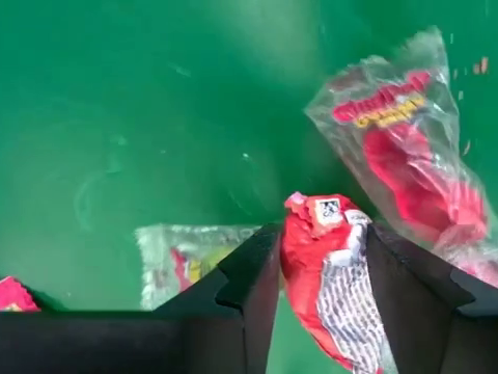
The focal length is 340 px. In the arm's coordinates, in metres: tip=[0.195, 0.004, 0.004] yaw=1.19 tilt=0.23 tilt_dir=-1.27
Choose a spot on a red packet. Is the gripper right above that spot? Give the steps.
Red packet: pixel (4, 297)
Where the gripper would land: (332, 243)
Error right in the picture ≈ -0.153 m
Error up in the picture ≈ -0.054 m
Picture right, in the arm's axes = (cos(yaw), sin(yaw)) = (cos(1.19), sin(1.19)) = (0.372, 0.928)
Picture up, in the arm's axes = (-sin(yaw), cos(yaw)) = (-0.928, 0.372)
Move = error right × picture right + error up × picture up = -0.153 × (0.372, 0.928) + (-0.054) × (-0.928, 0.372) = (-0.007, -0.162) m
Target = tip + move = (0.195, 0.004) + (-0.007, -0.162) = (0.188, -0.158) m
Length of the move = √((-0.007)² + (-0.162)²) = 0.162 m
Lined up (within 0.02 m)? 0.162 ≥ 0.02, so no
